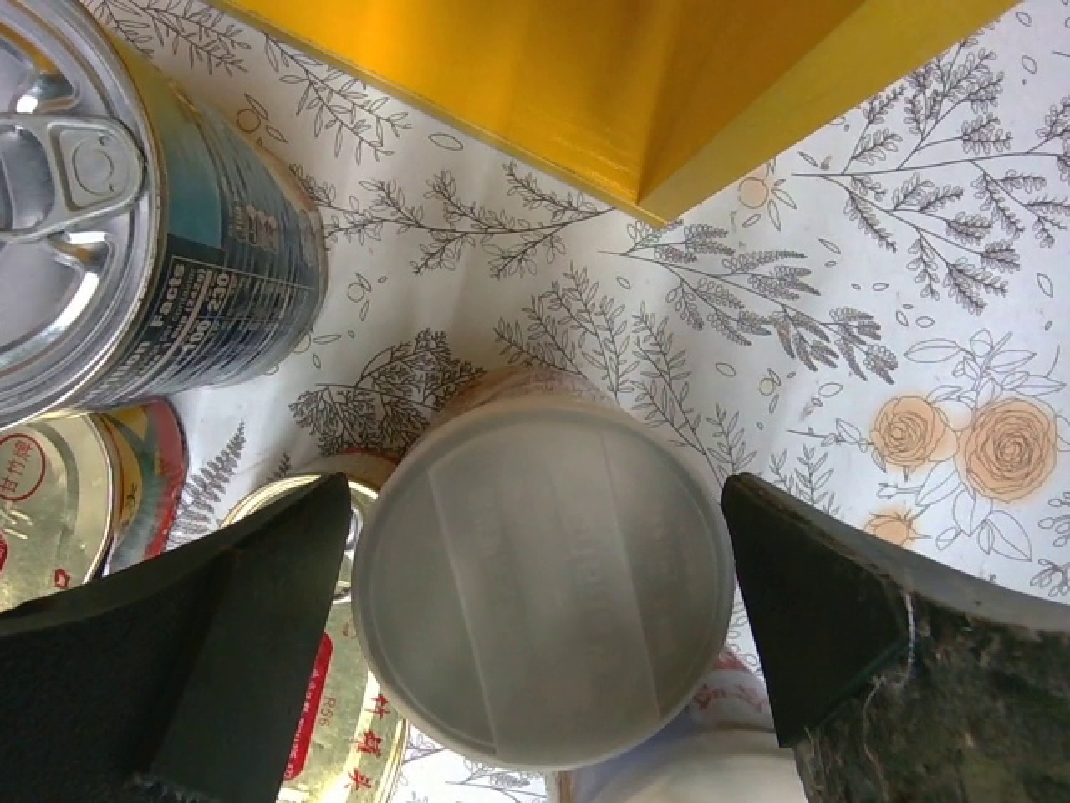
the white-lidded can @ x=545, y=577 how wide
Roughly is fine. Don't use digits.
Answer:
Sixty-five millimetres.
